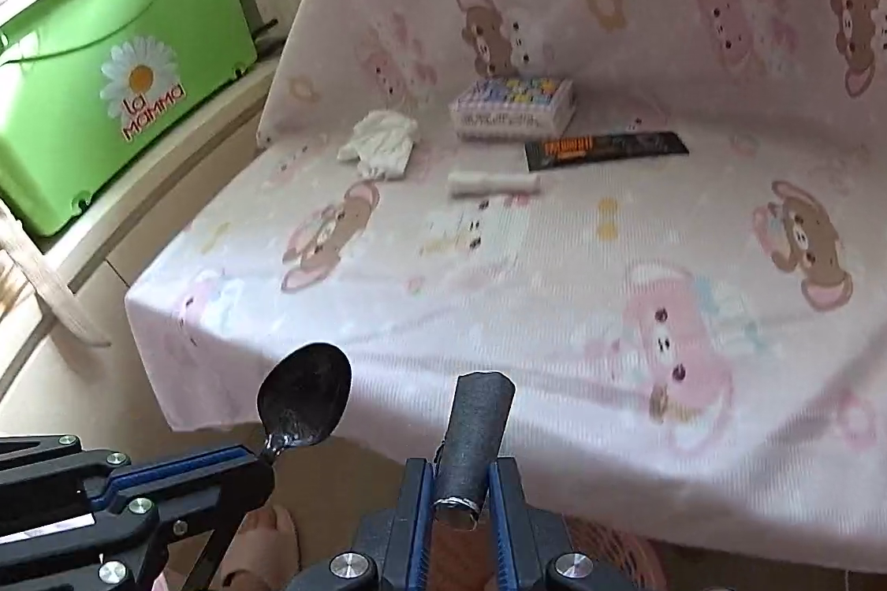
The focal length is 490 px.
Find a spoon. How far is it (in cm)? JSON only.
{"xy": [305, 395], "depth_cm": 16.1}
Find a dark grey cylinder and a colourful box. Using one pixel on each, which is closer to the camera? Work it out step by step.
Dark grey cylinder: pixel (475, 441), depth ≈ 13.1 cm
Colourful box: pixel (512, 106), depth ≈ 27.7 cm
Depths: 13.1 < 27.7
Closer: dark grey cylinder
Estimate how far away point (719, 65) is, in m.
0.23
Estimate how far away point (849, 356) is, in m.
0.15
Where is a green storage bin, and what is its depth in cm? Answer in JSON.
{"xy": [90, 69], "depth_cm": 34.2}
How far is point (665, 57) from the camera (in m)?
0.25
